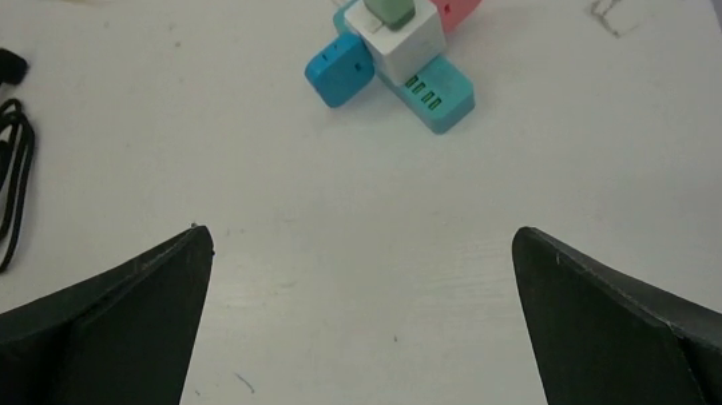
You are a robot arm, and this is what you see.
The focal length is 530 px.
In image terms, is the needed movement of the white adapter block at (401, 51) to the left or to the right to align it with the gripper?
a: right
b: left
b
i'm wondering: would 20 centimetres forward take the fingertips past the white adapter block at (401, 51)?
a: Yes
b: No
b
